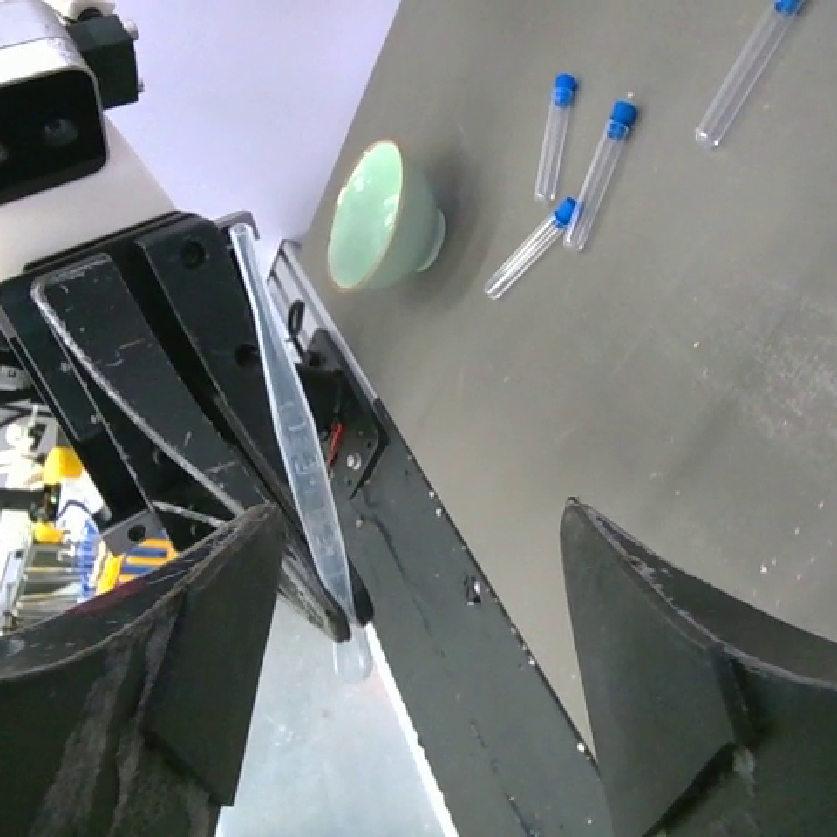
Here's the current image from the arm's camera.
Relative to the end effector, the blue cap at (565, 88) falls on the right.
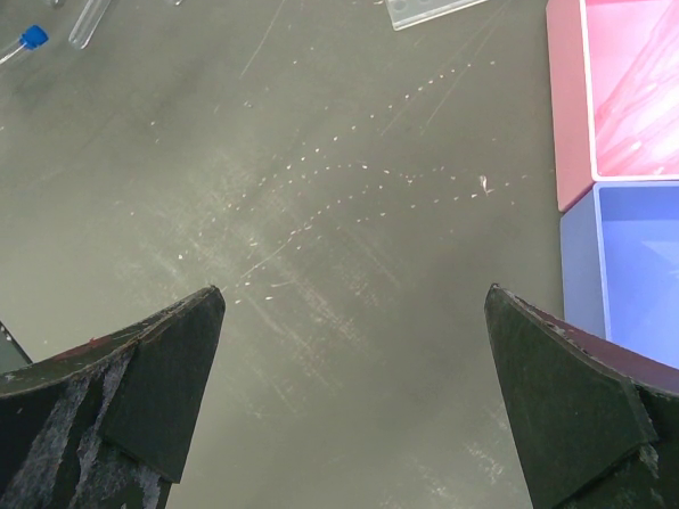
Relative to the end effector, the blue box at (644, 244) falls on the right.
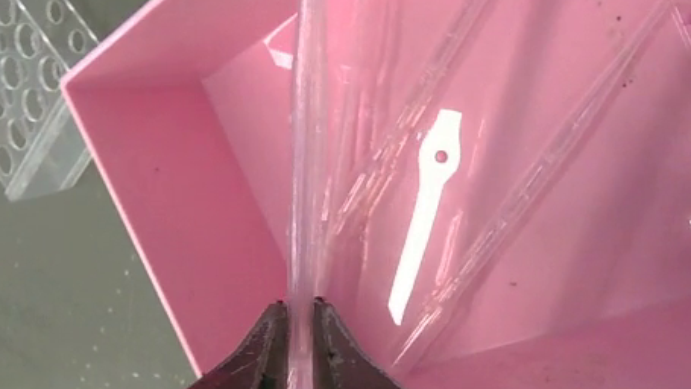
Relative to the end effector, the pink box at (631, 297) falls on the right.
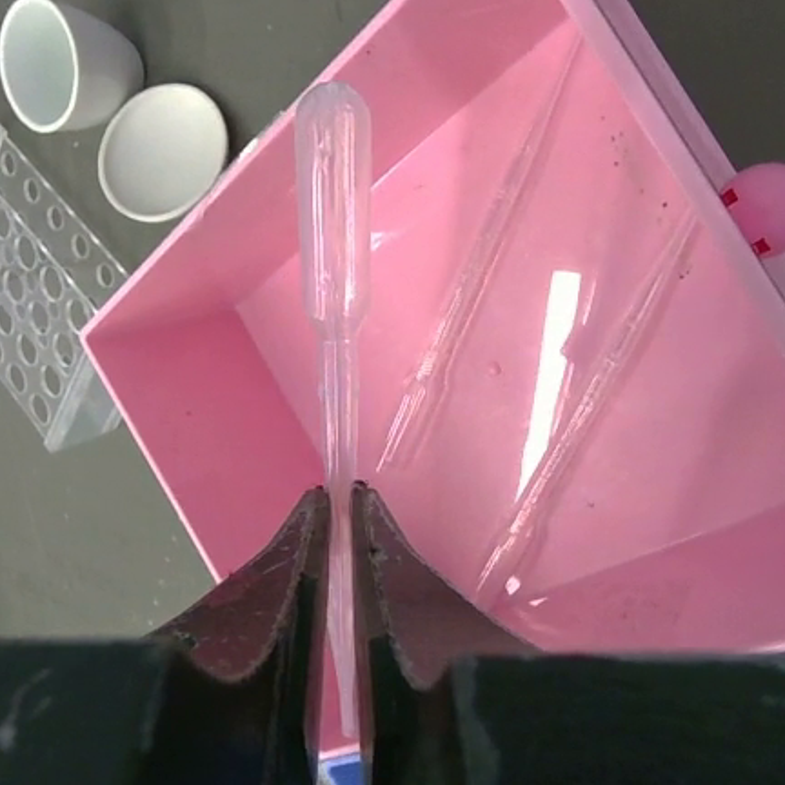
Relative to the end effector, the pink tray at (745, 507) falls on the right.
